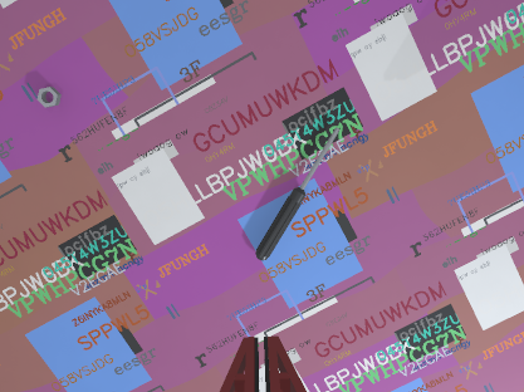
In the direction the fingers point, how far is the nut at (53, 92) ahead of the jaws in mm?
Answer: 185 millimeters.
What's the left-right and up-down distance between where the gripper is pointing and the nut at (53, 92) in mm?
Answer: Left: 143 millimeters / up: 81 millimeters.
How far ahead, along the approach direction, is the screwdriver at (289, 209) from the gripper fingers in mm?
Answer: 185 millimeters.
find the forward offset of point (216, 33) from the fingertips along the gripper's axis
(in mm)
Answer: 195 millimeters.
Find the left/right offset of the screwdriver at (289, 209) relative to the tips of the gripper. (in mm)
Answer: Right: 24 millimeters.
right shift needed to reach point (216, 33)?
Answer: No.
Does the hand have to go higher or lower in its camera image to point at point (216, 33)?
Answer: Up.
